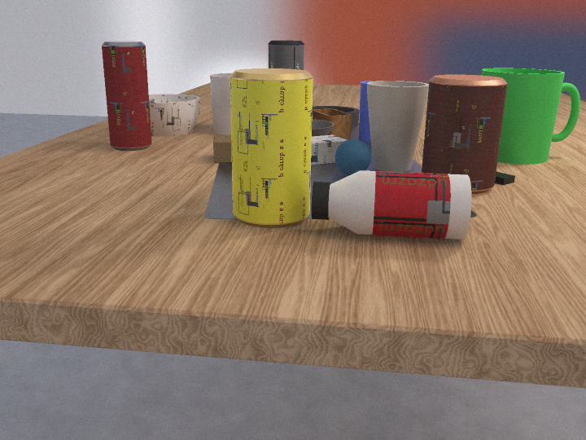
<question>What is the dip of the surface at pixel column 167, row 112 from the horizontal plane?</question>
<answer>82°</answer>
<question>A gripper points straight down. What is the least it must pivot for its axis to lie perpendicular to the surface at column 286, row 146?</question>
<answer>90°</answer>
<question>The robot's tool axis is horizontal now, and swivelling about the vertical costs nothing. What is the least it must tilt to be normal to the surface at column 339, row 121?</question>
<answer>0°</answer>
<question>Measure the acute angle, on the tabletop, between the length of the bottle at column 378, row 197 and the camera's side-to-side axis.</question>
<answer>7°</answer>
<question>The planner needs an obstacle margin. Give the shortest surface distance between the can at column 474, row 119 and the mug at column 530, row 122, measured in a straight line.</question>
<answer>9.9cm</answer>
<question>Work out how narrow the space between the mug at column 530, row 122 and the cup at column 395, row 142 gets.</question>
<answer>9.7cm</answer>
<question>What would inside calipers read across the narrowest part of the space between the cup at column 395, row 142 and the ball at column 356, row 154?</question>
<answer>1.7cm</answer>
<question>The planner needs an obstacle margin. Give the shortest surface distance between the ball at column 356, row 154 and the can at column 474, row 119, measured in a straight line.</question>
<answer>5.5cm</answer>
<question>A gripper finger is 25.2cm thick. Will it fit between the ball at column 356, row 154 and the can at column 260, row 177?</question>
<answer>No</answer>
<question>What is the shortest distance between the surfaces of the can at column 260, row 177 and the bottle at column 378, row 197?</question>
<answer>0.7cm</answer>
